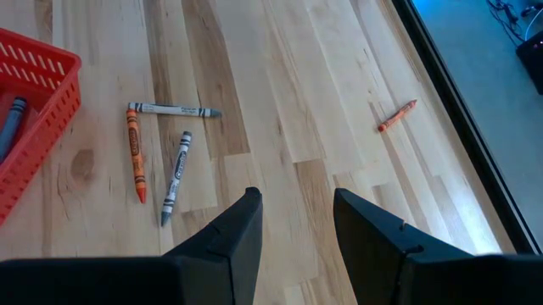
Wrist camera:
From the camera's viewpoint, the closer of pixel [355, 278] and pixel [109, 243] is pixel [355, 278].
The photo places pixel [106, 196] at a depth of 23.8 cm.
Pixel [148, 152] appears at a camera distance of 26.2 cm.
